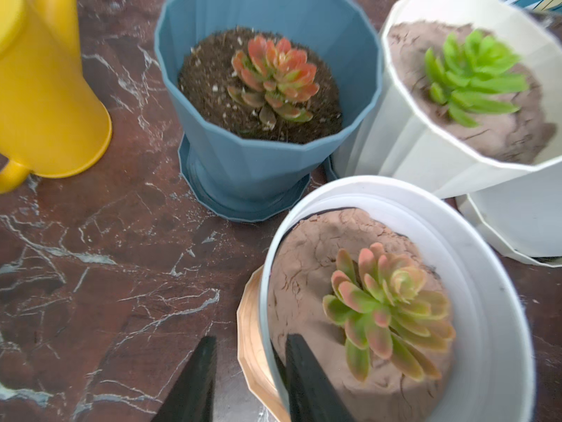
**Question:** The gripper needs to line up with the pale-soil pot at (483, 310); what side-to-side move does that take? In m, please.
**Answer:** 0.122 meters to the right

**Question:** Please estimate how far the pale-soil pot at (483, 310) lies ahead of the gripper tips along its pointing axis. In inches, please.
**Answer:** 1.0 inches

